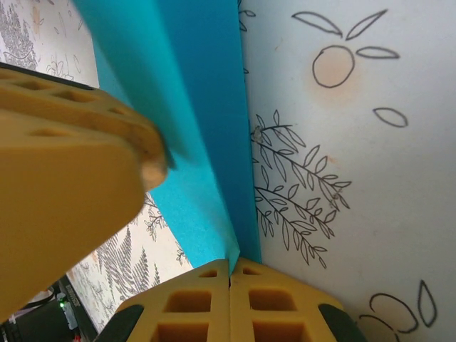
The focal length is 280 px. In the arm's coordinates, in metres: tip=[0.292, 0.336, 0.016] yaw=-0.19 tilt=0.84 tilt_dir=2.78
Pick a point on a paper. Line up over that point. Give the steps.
Paper: pixel (350, 80)
Going straight down, the gripper lands at: (235, 269)
Gap right in the image ~ 0.032 m
Gap up in the image ~ 0.062 m
Image right, in the arm's axes = (cos(yaw), sin(yaw)) = (cos(-0.19), sin(-0.19)) = (0.982, -0.189)
Image up, in the arm's axes = (-sin(yaw), cos(yaw)) = (0.189, 0.982)
Move = gap right * image right + gap up * image up = 0.032 * (0.982, -0.189) + 0.062 * (0.189, 0.982) = (0.043, 0.055) m
New position = tip + move = (0.292, 0.336) + (0.043, 0.055) = (0.335, 0.391) m
Length of the move = sqrt(0.043**2 + 0.055**2) = 0.070 m
Lined up to begin with (within 0.02 m)? 0.070 >= 0.02, so no
